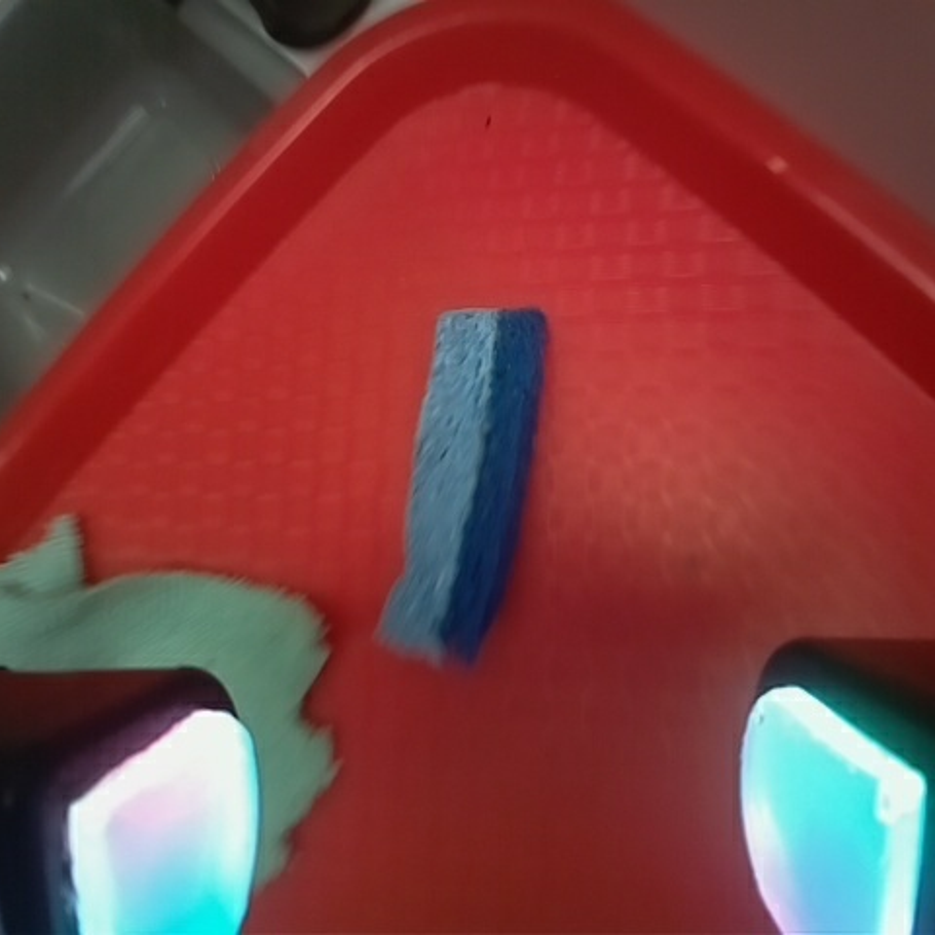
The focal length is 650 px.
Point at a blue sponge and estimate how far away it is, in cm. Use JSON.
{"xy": [472, 484], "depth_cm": 16.0}
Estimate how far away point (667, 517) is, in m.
0.161
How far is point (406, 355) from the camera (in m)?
0.179
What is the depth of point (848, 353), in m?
0.154
